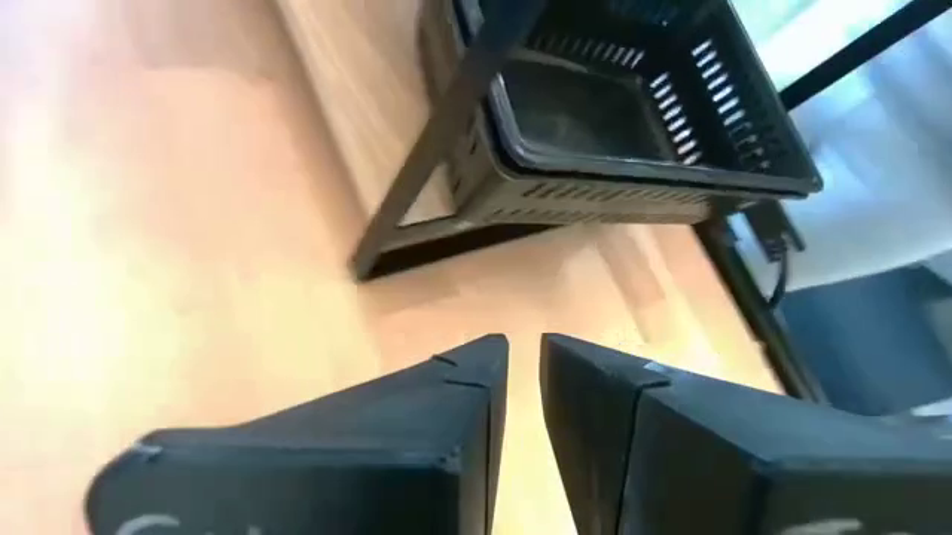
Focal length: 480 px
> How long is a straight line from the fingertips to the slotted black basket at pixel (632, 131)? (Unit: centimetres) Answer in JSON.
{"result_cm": 18.5}
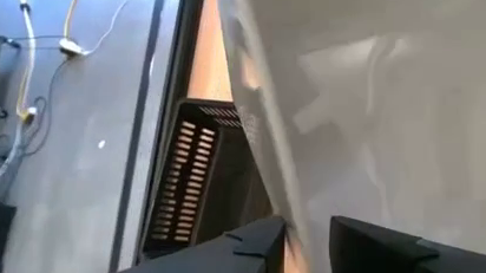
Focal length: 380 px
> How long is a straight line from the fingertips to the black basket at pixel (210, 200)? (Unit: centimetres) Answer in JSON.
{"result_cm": 28.4}
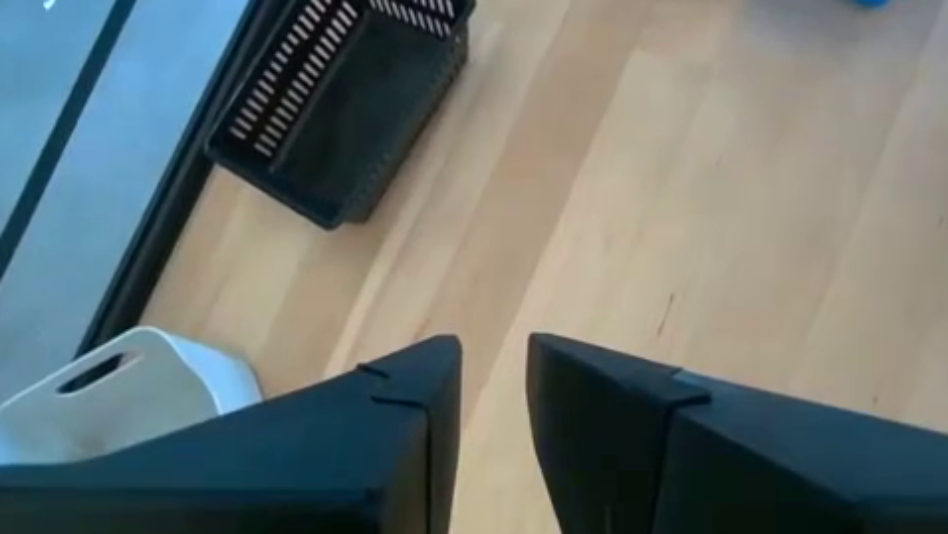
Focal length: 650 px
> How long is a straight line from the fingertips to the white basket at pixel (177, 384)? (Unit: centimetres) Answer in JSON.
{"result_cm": 32.8}
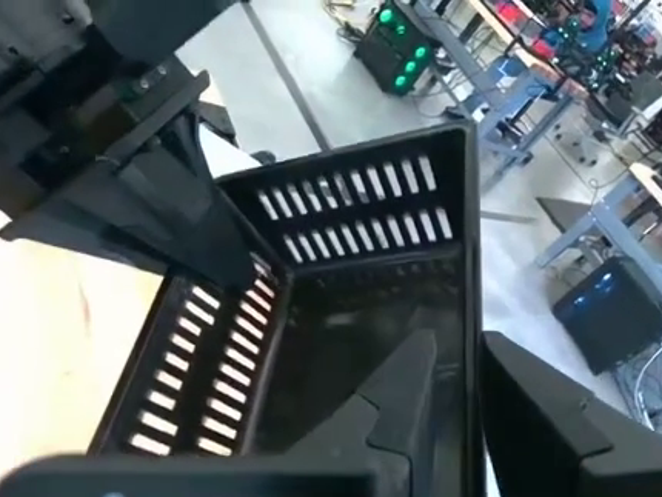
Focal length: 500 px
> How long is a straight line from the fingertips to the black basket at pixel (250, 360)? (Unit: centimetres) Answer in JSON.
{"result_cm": 11.4}
